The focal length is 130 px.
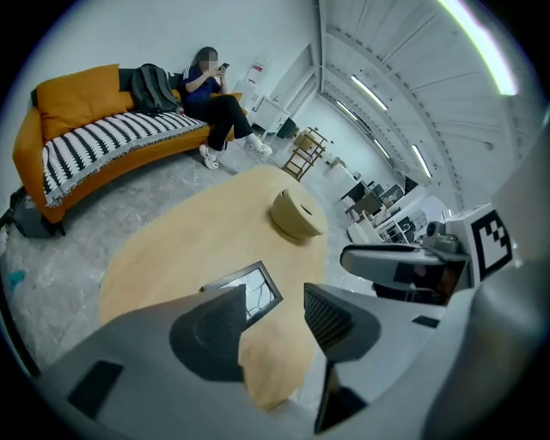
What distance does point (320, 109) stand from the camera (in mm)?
3898

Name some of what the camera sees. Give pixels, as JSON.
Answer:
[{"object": "person", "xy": [211, 95]}]

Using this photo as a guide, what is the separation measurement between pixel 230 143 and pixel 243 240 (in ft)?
5.857

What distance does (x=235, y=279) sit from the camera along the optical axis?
0.254 m

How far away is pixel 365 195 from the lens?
2.375 meters

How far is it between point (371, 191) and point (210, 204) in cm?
299.2

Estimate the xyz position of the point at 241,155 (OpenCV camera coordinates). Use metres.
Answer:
(-0.430, -0.857, 1.569)

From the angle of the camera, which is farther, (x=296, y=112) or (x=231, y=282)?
(x=296, y=112)

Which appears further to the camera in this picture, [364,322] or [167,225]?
[167,225]

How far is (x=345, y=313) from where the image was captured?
0.047 m

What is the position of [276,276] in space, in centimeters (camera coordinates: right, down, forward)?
(0.4, 14.4, 32.3)

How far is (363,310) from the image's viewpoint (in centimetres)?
4.2

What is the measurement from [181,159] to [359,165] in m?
6.055

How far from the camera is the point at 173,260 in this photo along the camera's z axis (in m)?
0.208

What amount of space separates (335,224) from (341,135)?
4449mm

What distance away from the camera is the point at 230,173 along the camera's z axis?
1220 millimetres

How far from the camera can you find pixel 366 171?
466.8 centimetres

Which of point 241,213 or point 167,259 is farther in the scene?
point 241,213
